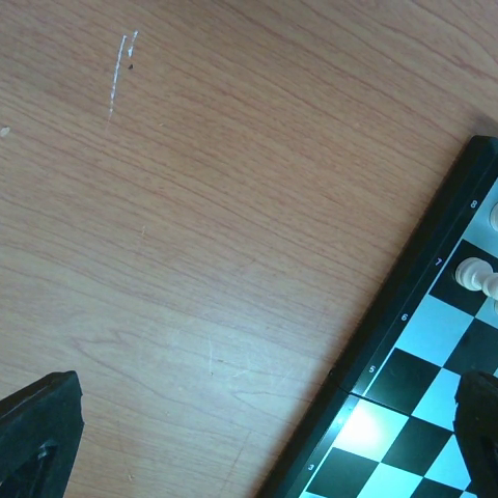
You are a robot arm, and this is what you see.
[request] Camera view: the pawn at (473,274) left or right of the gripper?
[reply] right
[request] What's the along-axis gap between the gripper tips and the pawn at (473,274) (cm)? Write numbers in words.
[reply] ten centimetres
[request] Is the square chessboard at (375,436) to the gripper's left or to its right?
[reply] right
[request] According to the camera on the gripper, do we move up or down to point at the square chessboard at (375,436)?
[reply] down
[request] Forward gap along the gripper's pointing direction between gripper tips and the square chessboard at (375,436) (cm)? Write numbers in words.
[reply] nine centimetres
